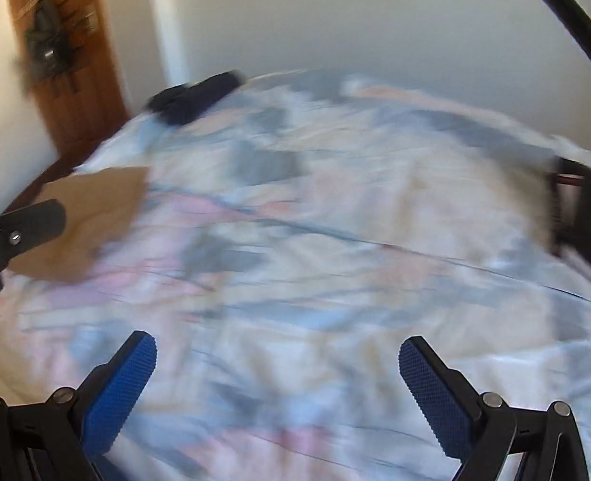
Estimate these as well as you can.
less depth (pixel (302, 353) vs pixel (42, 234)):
Pixel (42, 234)
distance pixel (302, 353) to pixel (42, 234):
285 mm
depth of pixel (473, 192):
508 mm
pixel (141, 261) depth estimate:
390 mm
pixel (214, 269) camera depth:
391 mm
